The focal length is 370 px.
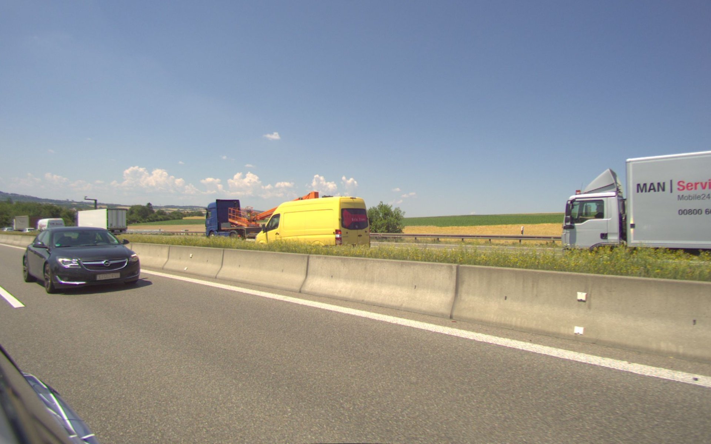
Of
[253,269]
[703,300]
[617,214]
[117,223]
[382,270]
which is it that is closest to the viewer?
[703,300]

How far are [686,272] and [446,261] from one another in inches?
130

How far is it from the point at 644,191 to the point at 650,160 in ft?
2.91

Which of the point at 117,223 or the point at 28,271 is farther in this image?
the point at 117,223

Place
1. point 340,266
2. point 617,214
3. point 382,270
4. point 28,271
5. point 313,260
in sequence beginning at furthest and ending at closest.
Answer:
point 617,214 > point 28,271 > point 313,260 > point 340,266 > point 382,270

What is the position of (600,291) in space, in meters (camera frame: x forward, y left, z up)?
(4.55, -3.08, -0.85)

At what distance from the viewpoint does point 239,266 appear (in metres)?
9.74

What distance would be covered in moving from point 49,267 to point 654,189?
17431mm

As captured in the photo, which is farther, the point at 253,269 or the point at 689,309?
the point at 253,269

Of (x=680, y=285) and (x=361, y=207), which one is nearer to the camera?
(x=680, y=285)

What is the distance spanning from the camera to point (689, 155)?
1000 cm

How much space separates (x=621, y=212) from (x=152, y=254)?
617 inches

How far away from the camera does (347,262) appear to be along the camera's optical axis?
7.30 m

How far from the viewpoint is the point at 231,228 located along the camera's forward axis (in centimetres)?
3278

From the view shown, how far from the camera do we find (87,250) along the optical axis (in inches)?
444

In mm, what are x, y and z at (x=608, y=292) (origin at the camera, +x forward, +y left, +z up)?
(4490, -3140, -854)

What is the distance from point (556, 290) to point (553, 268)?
1131 mm

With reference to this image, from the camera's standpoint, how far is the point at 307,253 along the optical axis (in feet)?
31.0

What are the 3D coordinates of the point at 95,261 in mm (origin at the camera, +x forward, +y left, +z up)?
(11347, 7810, -1215)

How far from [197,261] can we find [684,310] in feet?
36.1

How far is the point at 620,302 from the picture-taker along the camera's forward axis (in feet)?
14.4

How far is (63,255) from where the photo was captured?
10.6m

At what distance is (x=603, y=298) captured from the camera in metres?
4.52
